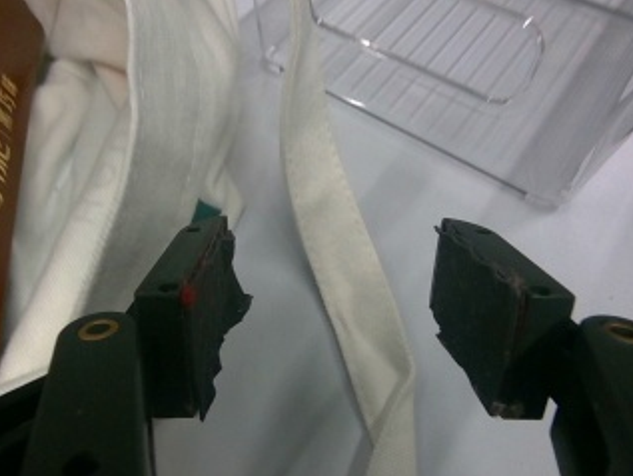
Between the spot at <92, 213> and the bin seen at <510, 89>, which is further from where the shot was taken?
Comparing how far the bin seen at <510, 89> and the spot at <92, 213> are from the camera, the farther is the bin seen at <510, 89>.
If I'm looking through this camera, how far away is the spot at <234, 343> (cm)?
The distance from the camera to the spot at <234, 343> is 15.3 centimetres.
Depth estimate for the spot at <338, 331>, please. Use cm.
The range from the camera to the spot at <338, 331> is 14.9 centimetres.
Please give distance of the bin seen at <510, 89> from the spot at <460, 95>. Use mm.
A straight line from the bin seen at <510, 89> to the spot at <460, 95> would be 22 millimetres long.
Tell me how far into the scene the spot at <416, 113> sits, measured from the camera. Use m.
In this image, the depth of the spot at <416, 113> is roughly 0.196 metres.
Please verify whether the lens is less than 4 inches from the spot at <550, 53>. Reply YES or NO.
NO
